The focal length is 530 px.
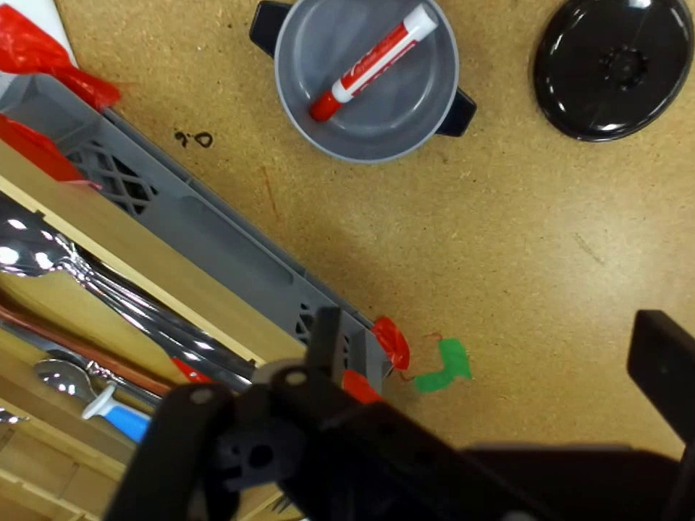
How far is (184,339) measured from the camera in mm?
375

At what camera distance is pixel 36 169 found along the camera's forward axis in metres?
0.328

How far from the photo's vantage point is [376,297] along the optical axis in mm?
529

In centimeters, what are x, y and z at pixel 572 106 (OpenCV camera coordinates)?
(17.6, -12.1, 40.4)

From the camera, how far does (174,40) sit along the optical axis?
1.370 feet

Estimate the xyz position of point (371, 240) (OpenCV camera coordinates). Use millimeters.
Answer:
(22, -19, 494)

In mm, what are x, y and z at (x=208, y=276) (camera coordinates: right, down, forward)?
(-96, 11, 382)

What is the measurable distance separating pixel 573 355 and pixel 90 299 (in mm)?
458

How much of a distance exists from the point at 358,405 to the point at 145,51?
405 mm

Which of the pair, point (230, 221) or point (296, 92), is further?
point (230, 221)

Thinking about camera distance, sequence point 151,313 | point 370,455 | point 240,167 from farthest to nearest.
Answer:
point 240,167 > point 151,313 > point 370,455

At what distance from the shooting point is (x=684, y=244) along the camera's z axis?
474mm

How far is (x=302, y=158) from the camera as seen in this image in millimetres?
457

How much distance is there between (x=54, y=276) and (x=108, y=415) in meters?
0.113

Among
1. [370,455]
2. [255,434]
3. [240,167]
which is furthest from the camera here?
[240,167]

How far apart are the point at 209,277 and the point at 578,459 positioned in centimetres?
32.3

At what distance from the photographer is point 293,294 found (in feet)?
1.626

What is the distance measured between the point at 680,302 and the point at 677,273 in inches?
1.40

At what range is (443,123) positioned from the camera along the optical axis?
1.247 feet

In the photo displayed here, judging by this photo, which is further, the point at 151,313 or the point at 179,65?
the point at 179,65

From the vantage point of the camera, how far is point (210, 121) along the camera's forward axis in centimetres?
44.6

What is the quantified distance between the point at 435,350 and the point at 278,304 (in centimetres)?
18.9

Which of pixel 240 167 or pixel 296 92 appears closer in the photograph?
pixel 296 92
